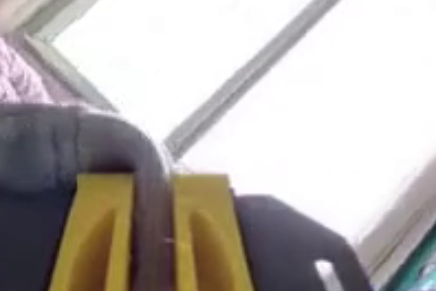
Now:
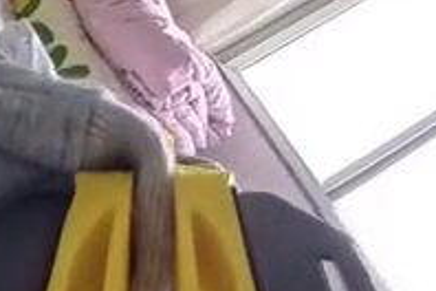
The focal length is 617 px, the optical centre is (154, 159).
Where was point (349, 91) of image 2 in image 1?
[168, 40]
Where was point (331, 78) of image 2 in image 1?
[144, 32]
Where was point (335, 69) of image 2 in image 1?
[150, 19]
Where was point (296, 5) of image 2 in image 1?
out of view
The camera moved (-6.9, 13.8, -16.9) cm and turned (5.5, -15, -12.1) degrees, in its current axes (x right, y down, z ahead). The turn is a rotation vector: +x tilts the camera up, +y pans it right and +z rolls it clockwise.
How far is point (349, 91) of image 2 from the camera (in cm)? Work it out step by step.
Match in image 1: (168, 40)
Lens distortion: too large to triangulate
Estimated depth ≈ 259.0 cm
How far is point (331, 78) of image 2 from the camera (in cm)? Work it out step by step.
Match in image 1: (144, 32)
Lens distortion: too large to triangulate
Estimated depth ≈ 264.3 cm
